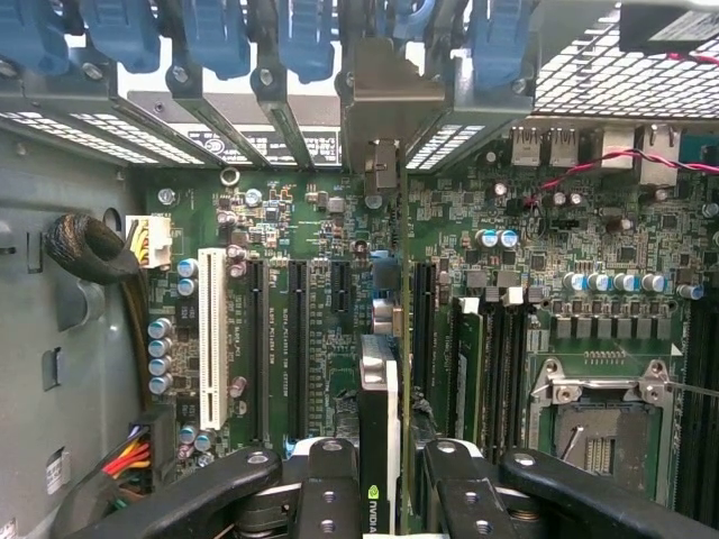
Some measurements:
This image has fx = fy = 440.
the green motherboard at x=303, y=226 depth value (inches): 8.5
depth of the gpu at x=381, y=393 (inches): 5.1
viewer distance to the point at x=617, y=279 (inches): 8.7
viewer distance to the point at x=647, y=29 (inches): 3.3
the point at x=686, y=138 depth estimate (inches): 8.3
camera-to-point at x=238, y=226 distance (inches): 8.5
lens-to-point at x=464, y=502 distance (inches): 3.2
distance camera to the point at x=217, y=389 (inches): 8.2
